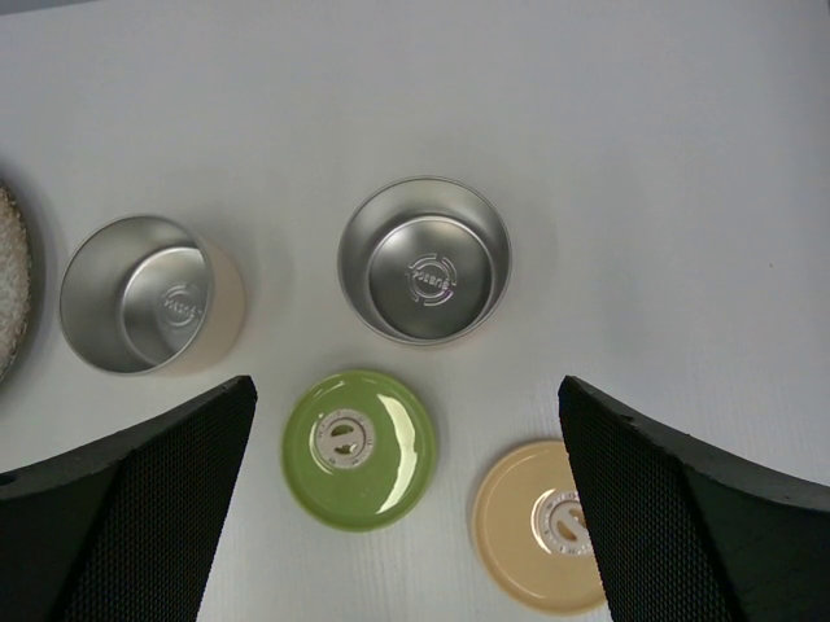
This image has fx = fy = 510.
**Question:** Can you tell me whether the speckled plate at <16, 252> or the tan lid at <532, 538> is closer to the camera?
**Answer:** The tan lid

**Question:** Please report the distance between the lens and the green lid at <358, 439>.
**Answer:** 37.1 centimeters

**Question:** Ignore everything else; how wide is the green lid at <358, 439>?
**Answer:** 11.1 centimeters

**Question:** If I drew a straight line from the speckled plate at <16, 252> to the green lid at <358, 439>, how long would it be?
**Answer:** 33.0 centimeters

